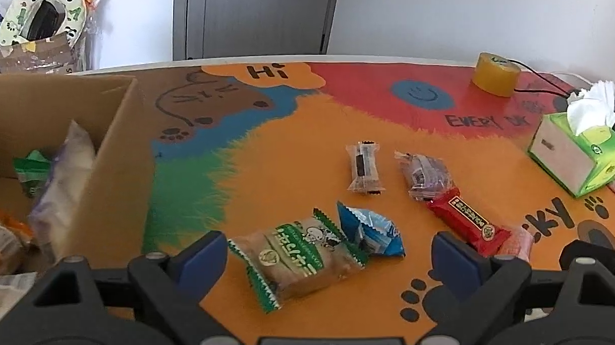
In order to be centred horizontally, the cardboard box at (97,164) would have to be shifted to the right.
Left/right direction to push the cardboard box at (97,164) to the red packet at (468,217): right.
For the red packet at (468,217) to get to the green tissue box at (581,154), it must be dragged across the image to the right.
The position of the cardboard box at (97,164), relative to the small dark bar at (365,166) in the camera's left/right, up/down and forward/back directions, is 13.9 cm to the left, 0.9 cm up and 17.2 cm back.
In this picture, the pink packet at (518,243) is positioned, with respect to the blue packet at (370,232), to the right.
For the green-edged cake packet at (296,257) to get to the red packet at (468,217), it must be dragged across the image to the right.
